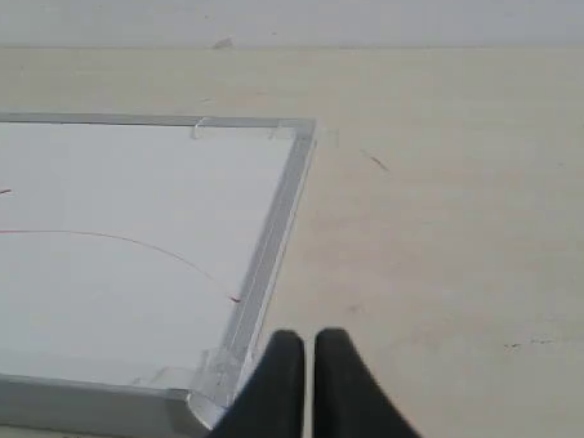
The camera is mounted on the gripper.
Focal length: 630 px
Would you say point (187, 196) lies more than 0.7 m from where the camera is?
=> No
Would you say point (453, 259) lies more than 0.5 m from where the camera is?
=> No
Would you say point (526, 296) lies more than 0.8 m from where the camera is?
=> No
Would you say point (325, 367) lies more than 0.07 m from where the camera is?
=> Yes
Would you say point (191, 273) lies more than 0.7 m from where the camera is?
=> No
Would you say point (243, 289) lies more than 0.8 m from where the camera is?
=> No
